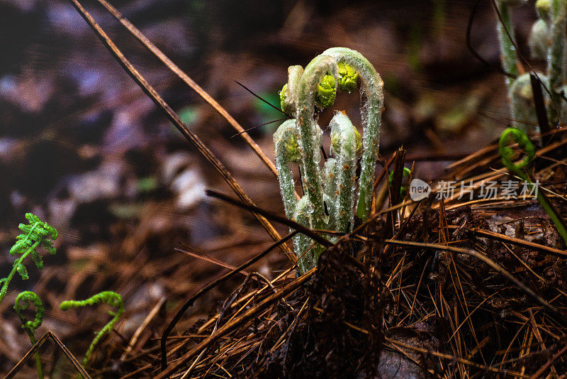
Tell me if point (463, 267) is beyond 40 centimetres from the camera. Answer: no
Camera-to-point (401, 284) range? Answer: It's about 24.7 centimetres away.
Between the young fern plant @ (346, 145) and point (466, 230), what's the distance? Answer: Estimated: 7.2 centimetres.
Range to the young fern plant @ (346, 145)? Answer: About 23.6 centimetres from the camera.
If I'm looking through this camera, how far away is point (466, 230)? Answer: Around 24.8 centimetres.
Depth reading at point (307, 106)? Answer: Depth: 23.1 centimetres.
